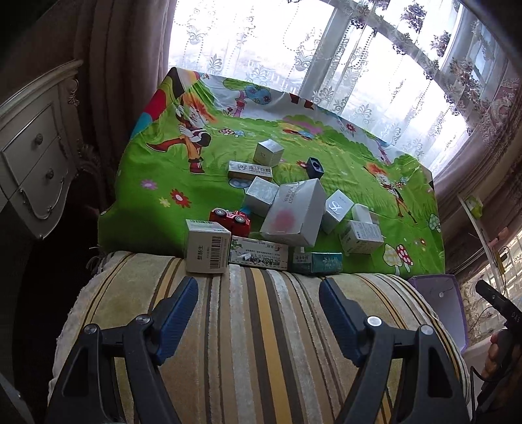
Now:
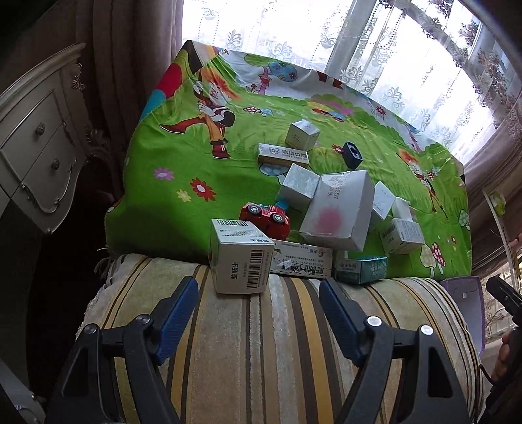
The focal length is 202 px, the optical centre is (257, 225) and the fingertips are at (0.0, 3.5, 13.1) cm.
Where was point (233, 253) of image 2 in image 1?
[199, 238]
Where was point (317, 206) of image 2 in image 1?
[274, 210]
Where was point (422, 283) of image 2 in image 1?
[384, 279]
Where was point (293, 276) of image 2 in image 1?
[252, 266]
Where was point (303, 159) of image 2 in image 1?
[267, 174]
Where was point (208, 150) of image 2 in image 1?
[186, 166]
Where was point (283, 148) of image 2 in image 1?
[249, 165]
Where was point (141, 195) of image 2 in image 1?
[130, 200]
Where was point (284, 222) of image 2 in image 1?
[245, 222]
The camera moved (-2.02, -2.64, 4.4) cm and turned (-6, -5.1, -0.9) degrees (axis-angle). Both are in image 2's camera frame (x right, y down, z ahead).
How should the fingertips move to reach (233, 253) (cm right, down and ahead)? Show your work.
Same point in image 1: (199, 238)
Lens distortion: small
Corrected for the turn = (199, 238) rotated by (6, 5.1, 0.9) degrees = (218, 216)
Disparity in y = 216 − 253 = -37 px
Pixels from centre = 216 − 225 = -9 px
Depth = (focal length × move down − pixels from centre × move ahead) / disparity = (202 × (-2.64) − (-9) × 4.4) / (-37) = (-533.28 − (-39.6)) / (-37) = -493.68 / (-37) = 13.3 cm
Right of the camera = (x − centre x) × depth / focal length = (233 − 257) × 13.3 / 202 = -1.6 cm
Down from the camera = (y − centre y) × depth / focal length = (253 − 225) × 13.3 / 202 = 1.8 cm
From the fingertips = (right, down, depth) − fingertips = (-1.6, 1.8, 13.3) − (0.0, 3.5, 13.1) = (-1.6, -1.7, 0.2) cm
Between the fingers? maybe
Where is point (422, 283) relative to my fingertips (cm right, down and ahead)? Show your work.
Same point in image 1: (384, 279)
Lens distortion: too large to triangulate
Depth by eye ≈ 20.3 cm
Right of the camera ≈ 23.1 cm
Down from the camera ≈ 8.2 cm
From the fingertips = (right, down, depth) − fingertips = (23.1, 8.2, 20.3) − (0.0, 3.5, 13.1) = (23.1, 4.7, 7.2) cm
Between the fingers? no
